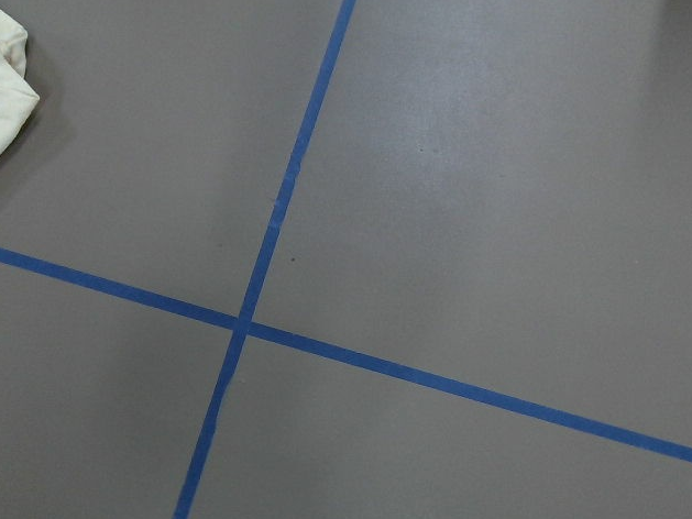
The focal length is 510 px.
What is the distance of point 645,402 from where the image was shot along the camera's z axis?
373 mm

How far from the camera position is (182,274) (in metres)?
0.37

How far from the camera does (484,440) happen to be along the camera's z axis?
36.4 cm

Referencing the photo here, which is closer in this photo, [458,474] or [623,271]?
[458,474]

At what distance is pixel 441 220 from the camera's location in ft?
1.26

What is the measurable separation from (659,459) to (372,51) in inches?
14.70

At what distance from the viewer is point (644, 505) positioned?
0.36 m

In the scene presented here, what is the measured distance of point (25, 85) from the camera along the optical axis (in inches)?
14.36

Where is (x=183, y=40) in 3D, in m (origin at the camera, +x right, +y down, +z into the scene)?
(-0.126, -0.170, 0.394)

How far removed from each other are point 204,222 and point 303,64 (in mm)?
145

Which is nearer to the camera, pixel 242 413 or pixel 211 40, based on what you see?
pixel 242 413

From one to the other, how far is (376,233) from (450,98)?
0.12 metres

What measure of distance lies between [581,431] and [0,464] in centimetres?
40.9

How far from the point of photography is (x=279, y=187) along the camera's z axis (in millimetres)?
382

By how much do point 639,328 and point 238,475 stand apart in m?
0.31

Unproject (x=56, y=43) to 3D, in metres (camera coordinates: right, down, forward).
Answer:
(-0.223, -0.167, 0.390)

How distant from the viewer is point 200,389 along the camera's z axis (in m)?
0.36

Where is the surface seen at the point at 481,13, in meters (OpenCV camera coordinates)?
(0.109, -0.198, 0.408)

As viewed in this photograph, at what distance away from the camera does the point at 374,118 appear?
0.39m

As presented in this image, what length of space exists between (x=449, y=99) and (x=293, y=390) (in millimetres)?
251
